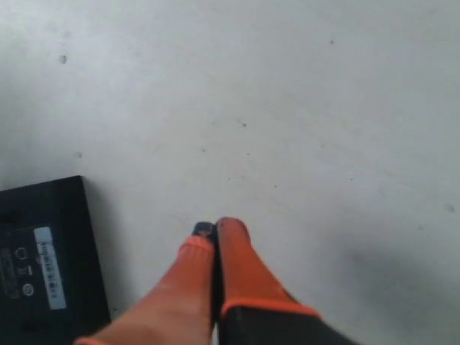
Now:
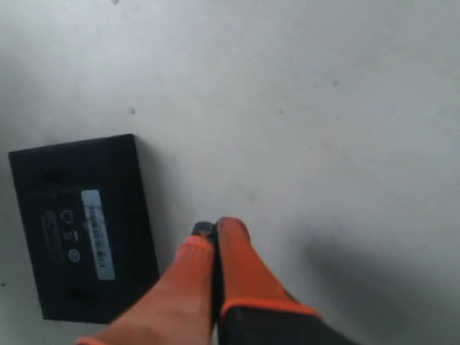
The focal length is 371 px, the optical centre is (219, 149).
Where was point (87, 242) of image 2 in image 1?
[39, 275]
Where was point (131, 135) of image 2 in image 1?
[79, 176]
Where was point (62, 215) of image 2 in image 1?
[16, 252]
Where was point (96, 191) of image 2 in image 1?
[48, 228]
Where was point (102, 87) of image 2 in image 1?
[52, 136]
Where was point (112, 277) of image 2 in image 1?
[64, 306]
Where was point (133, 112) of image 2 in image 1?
[80, 156]
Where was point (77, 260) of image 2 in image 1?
[31, 293]
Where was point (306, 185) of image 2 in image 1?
[231, 210]
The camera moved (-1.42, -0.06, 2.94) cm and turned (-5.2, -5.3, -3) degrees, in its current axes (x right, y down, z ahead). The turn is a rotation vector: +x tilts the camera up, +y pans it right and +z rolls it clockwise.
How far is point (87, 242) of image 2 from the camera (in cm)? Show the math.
In image 1: (39, 275)
Lens distortion: small
With the camera's turn undone = (39, 275) rotated by (5.2, 5.3, 3) degrees = (78, 226)
Shift in y = 226 - 242 = -16 px
Pixels from centre = 226 - 149 = 77 px
Depth = (focal length · move down - pixels from centre · move ahead) / shift = (371 · (-0.06) - 77 · 2.94) / (-16) = (-22.26 - 226.38) / (-16) = -248.64 / (-16) = 15.5 cm
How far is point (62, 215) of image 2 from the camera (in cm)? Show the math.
In image 1: (16, 252)
Lens distortion: small
With the camera's turn undone = (16, 252) rotated by (5.2, 5.3, 3) degrees = (58, 204)
Shift in y = 204 - 215 = -11 px
Pixels from centre = 204 - 149 = 55 px
Depth = (focal length · move down - pixels from centre · move ahead) / shift = (371 · (-0.06) - 55 · 2.94) / (-11) = (-22.26 - 161.7) / (-11) = -183.96 / (-11) = 16.7 cm
